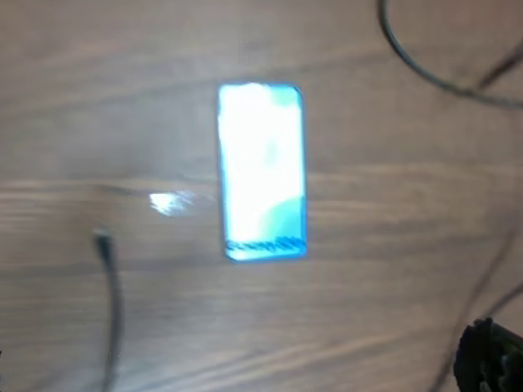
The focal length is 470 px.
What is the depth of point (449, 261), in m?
0.460
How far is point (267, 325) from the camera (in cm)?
42.8
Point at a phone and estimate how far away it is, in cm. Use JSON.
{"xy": [260, 117], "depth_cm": 42.0}
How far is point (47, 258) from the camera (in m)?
0.396
